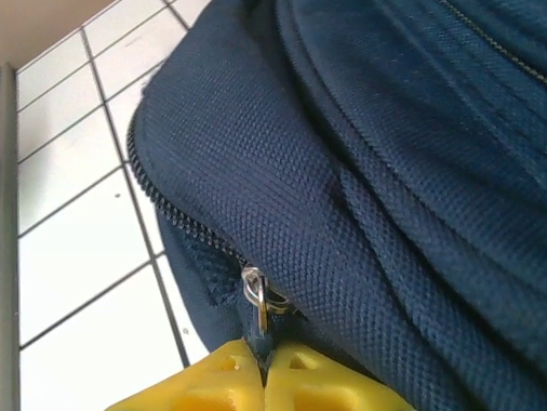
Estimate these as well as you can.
Determine whether the point at x=45, y=389 or the point at x=270, y=333 is closer to the camera.
Answer: The point at x=270, y=333
What's farther from the viewpoint: the point at x=419, y=308 or the point at x=131, y=239?
Answer: The point at x=131, y=239
Identify the one closer to the camera: the point at x=147, y=385 or the point at x=84, y=320.
Answer: The point at x=147, y=385
Please report the distance between the lens and the point at x=7, y=141. Use cm.
Answer: 40.8 cm
What distance is there between the point at x=131, y=239 and the point at x=84, y=320, in cm?
Answer: 5.4 cm
